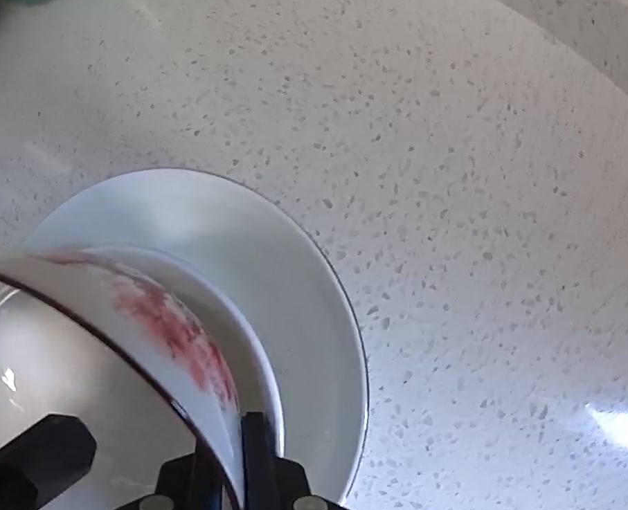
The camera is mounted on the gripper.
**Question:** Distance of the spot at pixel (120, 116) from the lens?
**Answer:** 0.212 meters

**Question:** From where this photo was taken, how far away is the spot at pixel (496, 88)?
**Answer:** 0.186 meters

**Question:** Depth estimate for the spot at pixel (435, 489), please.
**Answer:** 0.147 meters

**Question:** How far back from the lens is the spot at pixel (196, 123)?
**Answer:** 0.201 meters

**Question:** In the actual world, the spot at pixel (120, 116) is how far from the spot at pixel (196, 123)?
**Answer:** 0.050 meters

